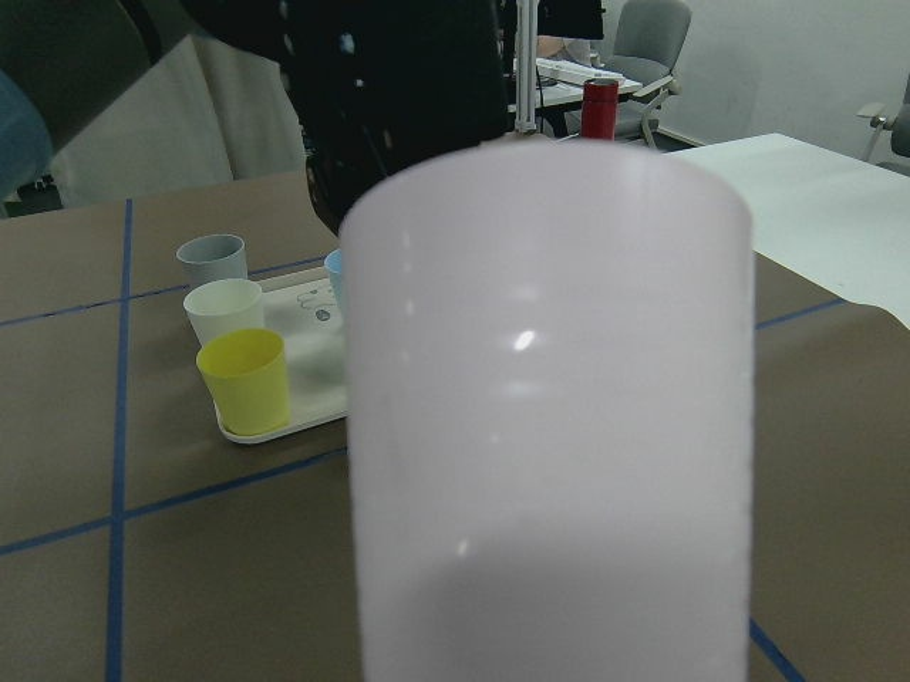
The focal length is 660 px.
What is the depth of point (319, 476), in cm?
57.1
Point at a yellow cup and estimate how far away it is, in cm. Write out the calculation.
Pixel: (242, 363)
Edge pixels: (233, 331), (263, 432)
Size in the image = √((263 - 233)² + (432 - 331)²) = 105 px
Actual size ≈ 9.8 cm
Distance from the camera = focal length · actual size / size in the image = 660 · 9.8 / 105 = 61.6 cm
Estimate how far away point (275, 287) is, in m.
0.86
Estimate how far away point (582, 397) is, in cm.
12.0
